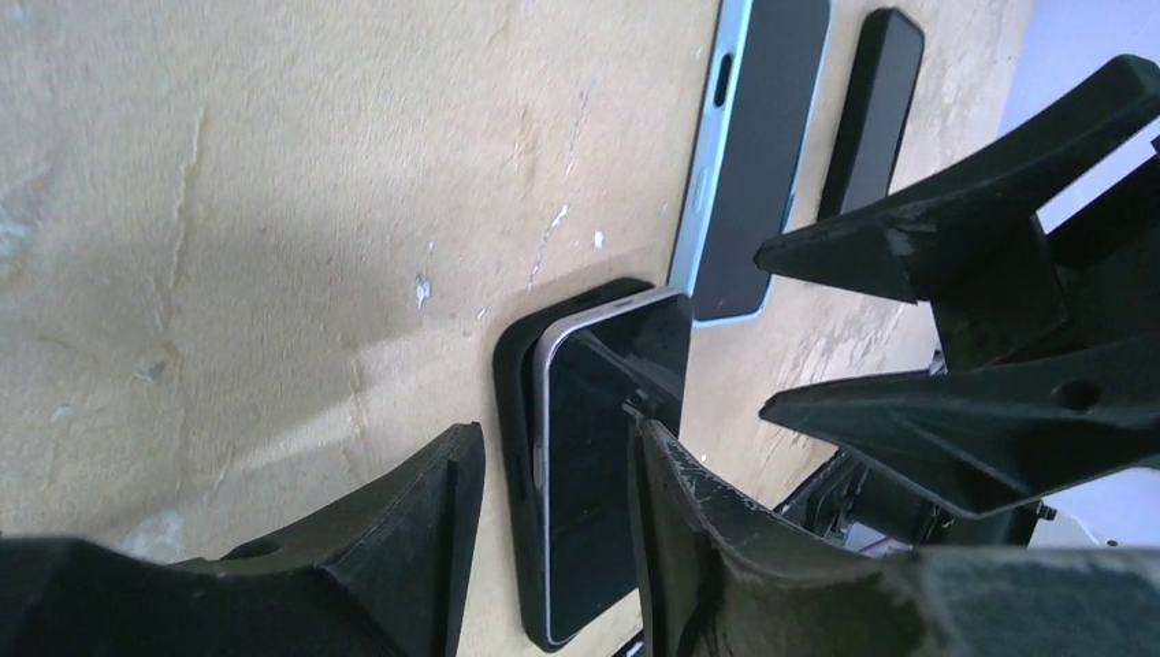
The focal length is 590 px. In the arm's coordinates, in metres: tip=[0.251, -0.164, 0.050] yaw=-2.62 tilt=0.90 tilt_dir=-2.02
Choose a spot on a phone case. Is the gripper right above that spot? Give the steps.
Phone case: at (516, 390)
Going straight down, the gripper lands at: (452, 377)
Offset right in the picture ≈ 0.017 m
Offset up in the picture ≈ -0.007 m
Picture right, in the arm's axes = (cos(yaw), sin(yaw)) = (cos(-2.62), sin(-2.62)) = (-0.867, -0.498)
Picture up, in the arm's axes = (-sin(yaw), cos(yaw)) = (0.498, -0.867)
Move = offset right × picture right + offset up × picture up = 0.017 × (-0.867, -0.498) + (-0.007) × (0.498, -0.867) = (-0.018, -0.002) m
New position = tip + move = (0.251, -0.164) + (-0.018, -0.002) = (0.233, -0.166) m
Distance to move = √((-0.018)² + (-0.002)²) = 0.018 m
Lined up (within 0.02 m)? 0.018 < 0.02, so yes
